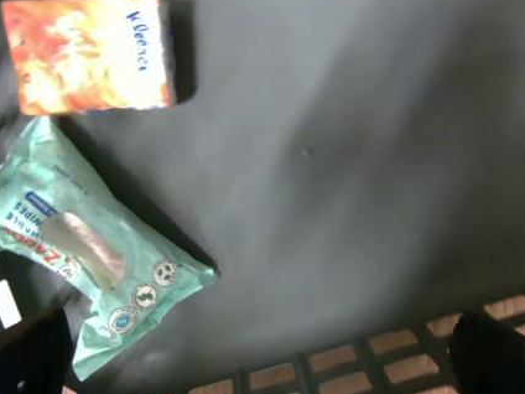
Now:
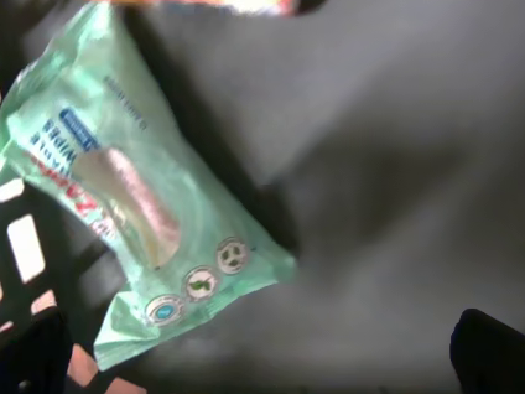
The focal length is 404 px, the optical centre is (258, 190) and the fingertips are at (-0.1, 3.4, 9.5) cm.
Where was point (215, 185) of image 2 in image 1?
[143, 225]
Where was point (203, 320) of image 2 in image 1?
[152, 326]
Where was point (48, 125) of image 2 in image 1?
[18, 205]
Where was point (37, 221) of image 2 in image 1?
[10, 283]
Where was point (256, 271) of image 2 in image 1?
[185, 281]
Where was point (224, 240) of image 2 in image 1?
[157, 262]
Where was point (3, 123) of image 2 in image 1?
out of view
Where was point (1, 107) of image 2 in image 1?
out of view
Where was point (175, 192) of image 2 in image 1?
[116, 234]
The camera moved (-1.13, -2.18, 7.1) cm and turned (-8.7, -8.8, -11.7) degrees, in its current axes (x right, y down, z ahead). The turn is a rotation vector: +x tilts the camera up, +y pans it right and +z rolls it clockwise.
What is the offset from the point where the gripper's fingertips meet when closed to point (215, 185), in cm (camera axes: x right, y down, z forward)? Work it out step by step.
Same point in image 1: (143, 225)
Lens distortion: small
Corrected for the turn = (143, 225) rotated by (8.7, 8.8, 11.7) degrees = (209, 147)
Shift in y = 147 - 185 = -38 px
Pixels from centre = 147 - 190 = -43 px
Depth = (focal length · move down - pixels from centre · move ahead) / shift = (404 · (-2.18) - (-43) · 7.1) / (-38) = (-880.72 - (-305.3)) / (-38) = -575.42 / (-38) = 15.1 cm
Right of the camera = (x - centre x) · depth / focal length = (215 - 258) · 15.1 / 404 = -1.6 cm
Down from the camera = (y - centre y) · depth / focal length = (185 - 190) · 15.1 / 404 = -0.2 cm
From the fingertips = (right, down, depth) - fingertips = (-1.6, -0.2, 15.1) - (-0.1, 3.4, 9.5) = (-1.5, -3.6, 5.6) cm
Is that point where the fingertips would close? no
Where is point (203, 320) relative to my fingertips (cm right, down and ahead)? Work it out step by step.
Same point in image 1: (152, 326)
Lens distortion: small
Corrected for the turn = (152, 326) rotated by (8.7, 8.8, 11.7) degrees = (201, 241)
Shift in y = 241 - 320 = -79 px
Pixels from centre = 241 - 190 = 51 px
Depth = (focal length · move down - pixels from centre · move ahead) / shift = (404 · (-2.18) - 51 · 7.1) / (-79) = (-880.72 - 362.1) / (-79) = -1242.82 / (-79) = 15.7 cm
Right of the camera = (x - centre x) · depth / focal length = (203 - 258) · 15.7 / 404 = -2.1 cm
Down from the camera = (y - centre y) · depth / focal length = (320 - 190) · 15.7 / 404 = 5.1 cm
From the fingertips = (right, down, depth) - fingertips = (-2.1, 5.1, 15.7) - (-0.1, 3.4, 9.5) = (-2.0, 1.7, 6.2) cm
Is that point where the fingertips would close? no
